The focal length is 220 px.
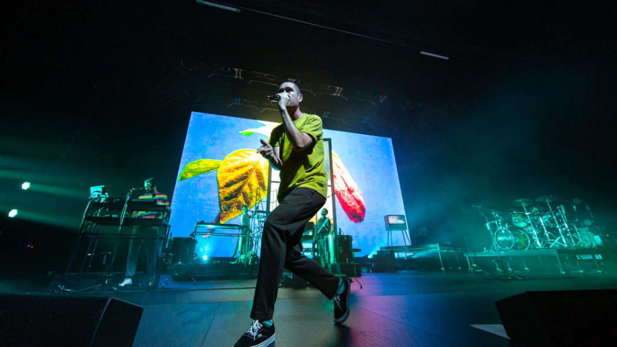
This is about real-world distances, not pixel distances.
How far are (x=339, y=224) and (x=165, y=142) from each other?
17.8 ft

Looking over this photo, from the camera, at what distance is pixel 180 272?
4246 mm

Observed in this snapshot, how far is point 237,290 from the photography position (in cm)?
280

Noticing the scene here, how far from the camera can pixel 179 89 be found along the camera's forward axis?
6.32 meters

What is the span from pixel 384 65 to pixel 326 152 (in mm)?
2927

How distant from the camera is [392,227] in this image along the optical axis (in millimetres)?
6957

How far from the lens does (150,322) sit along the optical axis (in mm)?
1323

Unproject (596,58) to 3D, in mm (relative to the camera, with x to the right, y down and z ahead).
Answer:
(5667, -2260, 4281)

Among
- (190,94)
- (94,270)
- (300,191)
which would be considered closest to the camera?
(300,191)

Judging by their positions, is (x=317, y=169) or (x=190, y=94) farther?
(x=190, y=94)

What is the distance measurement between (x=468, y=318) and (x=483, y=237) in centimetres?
612

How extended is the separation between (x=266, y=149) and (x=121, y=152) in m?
5.93

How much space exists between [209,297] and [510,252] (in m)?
6.08

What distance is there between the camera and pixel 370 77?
6.35 metres

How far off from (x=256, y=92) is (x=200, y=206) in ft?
12.4

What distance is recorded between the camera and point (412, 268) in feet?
23.1

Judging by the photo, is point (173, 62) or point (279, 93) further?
point (173, 62)

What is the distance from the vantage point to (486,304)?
5.92 ft

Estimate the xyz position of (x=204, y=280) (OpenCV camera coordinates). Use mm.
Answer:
(-2127, 2180, 4453)

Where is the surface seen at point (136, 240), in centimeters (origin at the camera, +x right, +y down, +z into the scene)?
(-279, 109, 353)

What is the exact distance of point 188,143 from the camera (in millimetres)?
6250

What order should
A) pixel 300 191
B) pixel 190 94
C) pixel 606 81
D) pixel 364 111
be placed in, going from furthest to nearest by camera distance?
pixel 364 111
pixel 190 94
pixel 606 81
pixel 300 191

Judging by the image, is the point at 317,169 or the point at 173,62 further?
the point at 173,62
